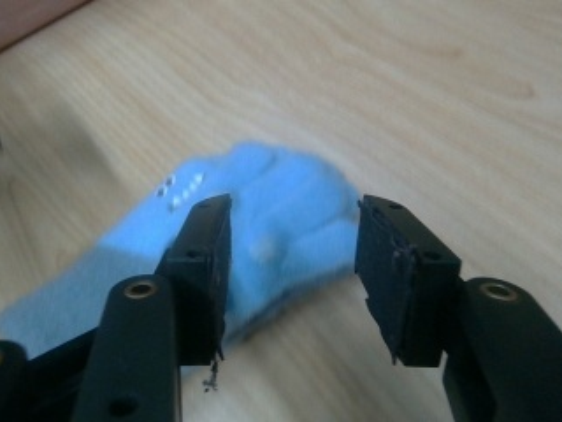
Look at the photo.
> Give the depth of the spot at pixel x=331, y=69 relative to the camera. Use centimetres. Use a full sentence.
Relative to the camera, the spot at pixel x=331, y=69 sits at a depth of 21.3 centimetres.
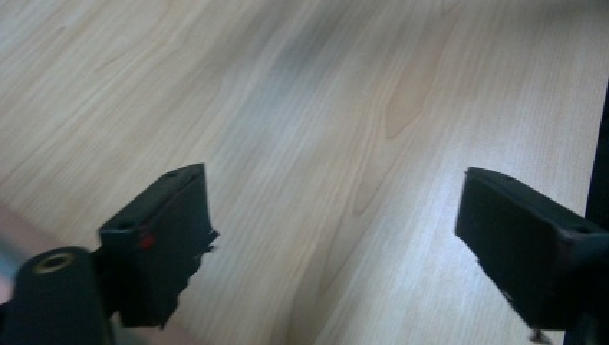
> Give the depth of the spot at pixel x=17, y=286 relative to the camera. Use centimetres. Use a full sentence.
Relative to the camera, the spot at pixel x=17, y=286 sits at a depth of 5.8 centimetres.
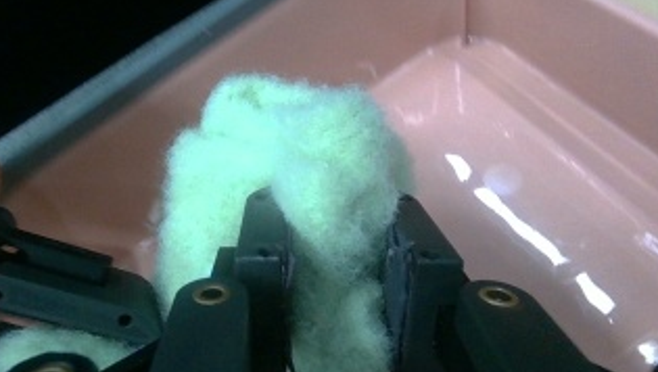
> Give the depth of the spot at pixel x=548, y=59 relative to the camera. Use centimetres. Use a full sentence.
Relative to the camera, the spot at pixel x=548, y=59 sits at a depth of 21.9 centimetres.
